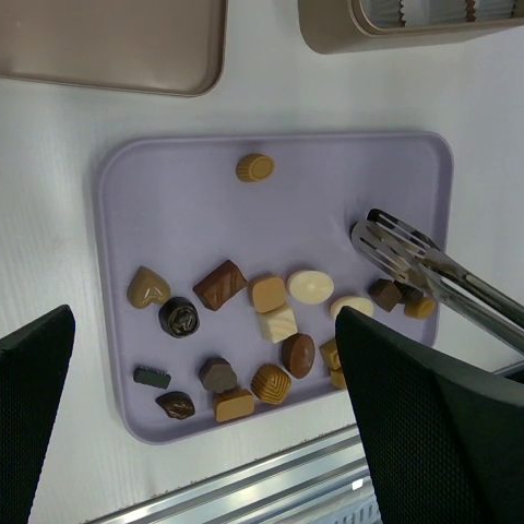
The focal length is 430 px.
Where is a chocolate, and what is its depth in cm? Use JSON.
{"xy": [226, 281], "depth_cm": 30.4}
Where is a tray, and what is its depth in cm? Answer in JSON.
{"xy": [161, 46], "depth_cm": 26.6}
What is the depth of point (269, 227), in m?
0.325
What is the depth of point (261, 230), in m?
0.323
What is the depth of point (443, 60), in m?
0.357
